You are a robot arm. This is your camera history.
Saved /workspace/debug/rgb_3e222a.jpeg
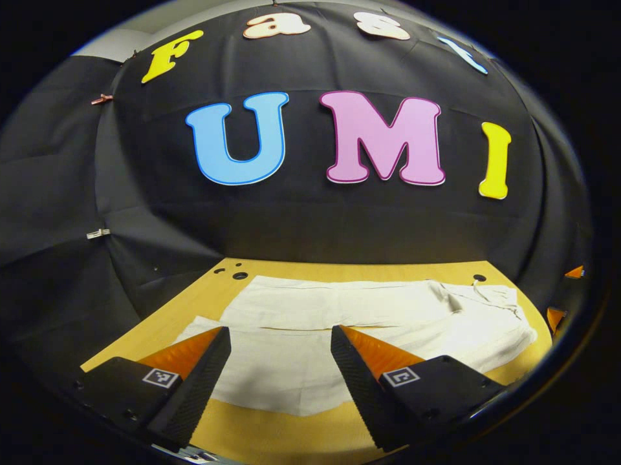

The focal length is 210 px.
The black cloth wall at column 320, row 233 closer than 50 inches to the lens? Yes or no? yes
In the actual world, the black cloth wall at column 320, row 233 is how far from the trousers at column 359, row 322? roughly 12.8 inches
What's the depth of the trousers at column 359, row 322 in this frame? roughly 16.6 inches
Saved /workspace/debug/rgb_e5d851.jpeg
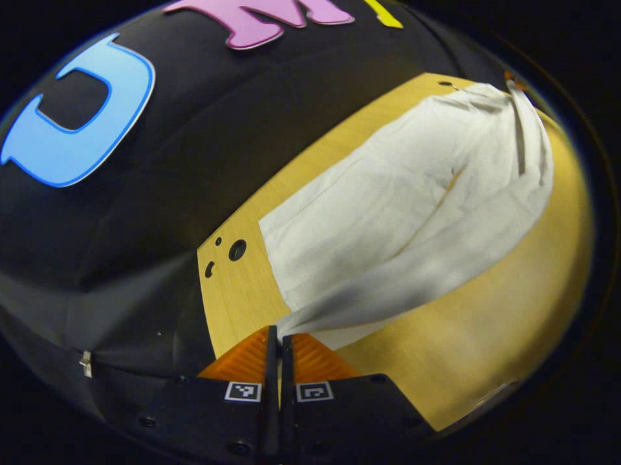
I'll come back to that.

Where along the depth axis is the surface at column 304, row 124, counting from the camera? roughly 15.5 inches
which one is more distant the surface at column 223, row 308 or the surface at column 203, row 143 the surface at column 223, row 308
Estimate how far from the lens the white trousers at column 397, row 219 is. roughly 11.2 inches
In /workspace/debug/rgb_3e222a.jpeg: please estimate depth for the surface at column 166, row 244 roughly 27.1 inches
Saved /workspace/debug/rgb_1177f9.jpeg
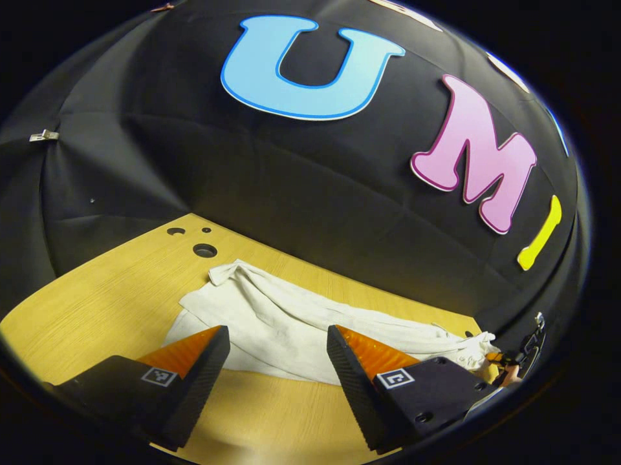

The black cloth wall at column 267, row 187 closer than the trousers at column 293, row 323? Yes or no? no
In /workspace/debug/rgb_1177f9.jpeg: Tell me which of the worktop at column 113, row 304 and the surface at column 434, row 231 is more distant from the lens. the surface at column 434, row 231
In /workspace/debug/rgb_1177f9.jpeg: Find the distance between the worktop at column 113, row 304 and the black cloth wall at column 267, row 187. roughly 14.8 inches
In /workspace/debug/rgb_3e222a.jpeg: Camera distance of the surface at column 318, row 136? roughly 19.4 inches
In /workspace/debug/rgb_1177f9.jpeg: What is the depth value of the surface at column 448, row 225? roughly 14.8 inches
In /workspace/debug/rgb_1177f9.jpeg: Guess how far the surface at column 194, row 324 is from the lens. roughly 9.2 inches
